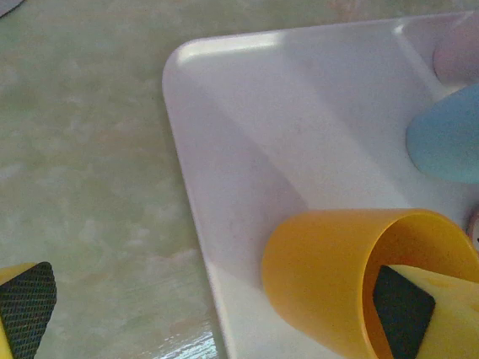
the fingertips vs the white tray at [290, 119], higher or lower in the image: lower
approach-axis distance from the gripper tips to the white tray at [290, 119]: 16.9 cm
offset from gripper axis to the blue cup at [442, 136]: 17.2 cm right; 3.5 cm down
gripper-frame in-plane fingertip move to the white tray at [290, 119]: 5.8 cm right; 2.7 cm down
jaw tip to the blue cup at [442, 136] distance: 23.7 cm
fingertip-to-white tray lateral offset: 5.8 cm right
